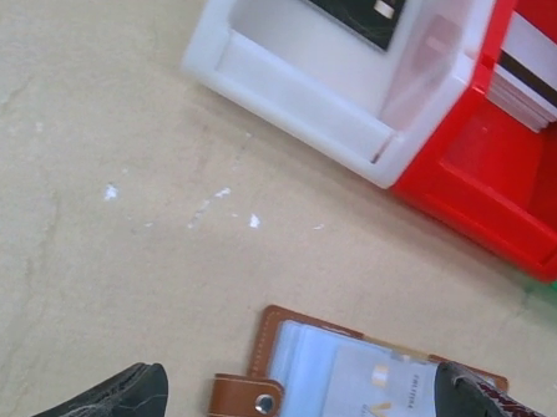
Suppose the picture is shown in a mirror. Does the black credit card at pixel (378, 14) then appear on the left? yes
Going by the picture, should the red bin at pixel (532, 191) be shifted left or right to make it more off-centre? right
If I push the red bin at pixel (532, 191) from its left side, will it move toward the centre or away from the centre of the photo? away from the centre
